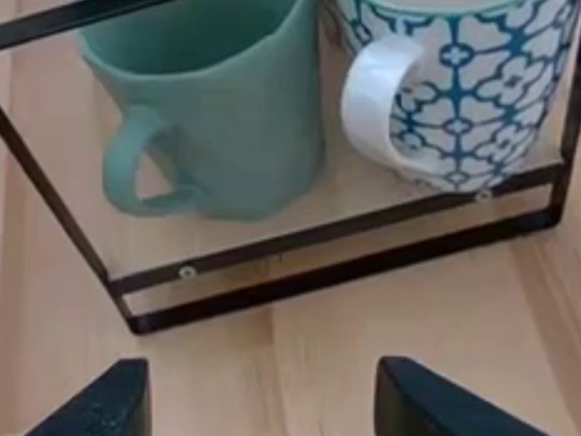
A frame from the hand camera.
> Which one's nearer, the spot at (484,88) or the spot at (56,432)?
the spot at (56,432)
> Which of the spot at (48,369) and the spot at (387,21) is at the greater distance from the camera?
the spot at (48,369)
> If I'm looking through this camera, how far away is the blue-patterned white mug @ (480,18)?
25.5 cm
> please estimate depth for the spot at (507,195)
36.0 cm
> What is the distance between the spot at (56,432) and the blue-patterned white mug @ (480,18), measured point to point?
21.1 cm
